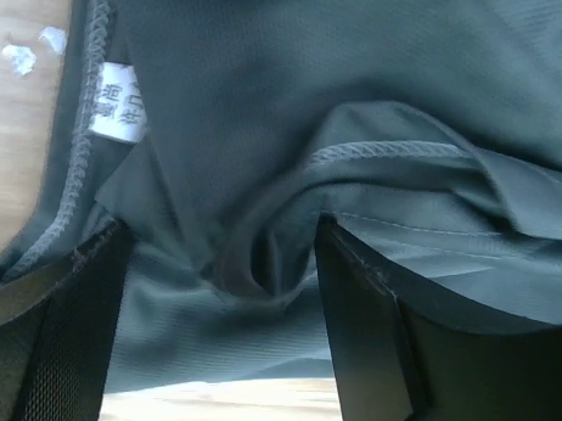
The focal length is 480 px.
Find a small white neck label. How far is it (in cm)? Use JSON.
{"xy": [119, 118], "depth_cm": 13.2}
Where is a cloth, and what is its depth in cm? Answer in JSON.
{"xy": [389, 57], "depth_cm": 13.2}
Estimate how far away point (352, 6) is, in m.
0.124
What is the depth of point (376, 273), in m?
0.100
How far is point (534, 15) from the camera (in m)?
0.127
